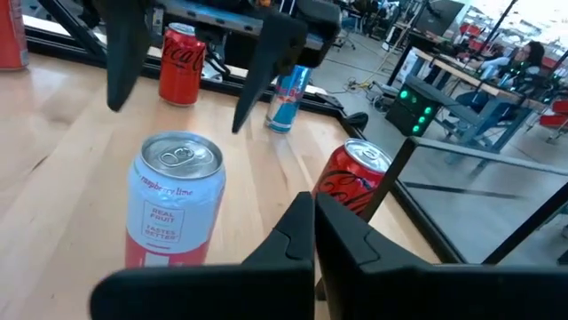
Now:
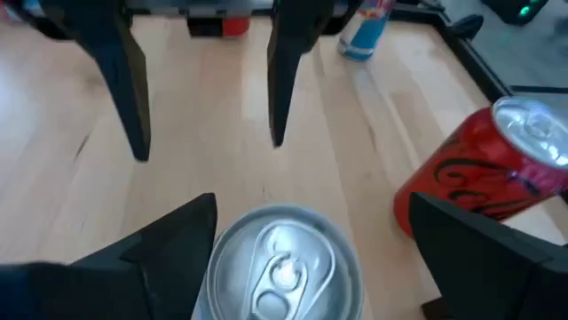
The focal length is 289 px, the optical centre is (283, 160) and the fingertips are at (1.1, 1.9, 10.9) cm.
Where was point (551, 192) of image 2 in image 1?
[377, 187]
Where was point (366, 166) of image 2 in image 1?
[279, 199]
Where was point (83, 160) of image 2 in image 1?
[39, 173]
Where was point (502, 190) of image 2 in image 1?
[353, 189]
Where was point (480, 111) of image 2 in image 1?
[341, 146]
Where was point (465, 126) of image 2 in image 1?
[333, 154]
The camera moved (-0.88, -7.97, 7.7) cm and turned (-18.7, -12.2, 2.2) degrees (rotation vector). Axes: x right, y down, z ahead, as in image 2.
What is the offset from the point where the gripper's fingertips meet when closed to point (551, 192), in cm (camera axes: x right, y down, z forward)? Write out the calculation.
In image 1: (377, 187)
Lens distortion: small
Corrected for the turn = (377, 187) rotated by (18.7, 12.2, -2.2) degrees = (455, 83)
Shift in y = 83 - 192 = -109 px
Pixels from centre = 83 - 160 = -77 px
Depth = (focal length * move down - pixels from centre * move ahead) / shift = (289 * (-7.97) - (-77) * 7.7) / (-109) = (-2303.33 - (-592.9)) / (-109) = -1710.43 / (-109) = 15.7 cm
Right of the camera: about 14.7 cm
Down from the camera: about 1.8 cm
From the fingertips = (right, down, depth) - fingertips = (14.7, 1.8, 15.7) - (1.1, 1.9, 10.9) = (13.6, -0.1, 4.8) cm
Would the fingertips close on that exact spot? no
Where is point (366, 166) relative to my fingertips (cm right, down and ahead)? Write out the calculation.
In image 1: (279, 199)
Lens distortion: small
Corrected for the turn = (279, 199) rotated by (18.7, 12.2, -2.2) degrees = (342, 102)
Shift in y = 102 - 166 = -64 px
Pixels from centre = 102 - 160 = -58 px
Depth = (focal length * move down - pixels from centre * move ahead) / shift = (289 * (-7.97) - (-58) * 7.7) / (-64) = (-2303.33 - (-446.6)) / (-64) = -1856.73 / (-64) = 29.0 cm
Right of the camera = (x - centre x) * depth / focal length = (366 - 283) * 29.0 / 289 = 8.3 cm
Down from the camera = (y - centre y) * depth / focal length = (166 - 160) * 29.0 / 289 = 0.6 cm
From the fingertips = (right, down, depth) - fingertips = (8.3, 0.6, 29.0) - (1.1, 1.9, 10.9) = (7.2, -1.3, 18.1) cm
Would the fingertips close on that exact spot? no
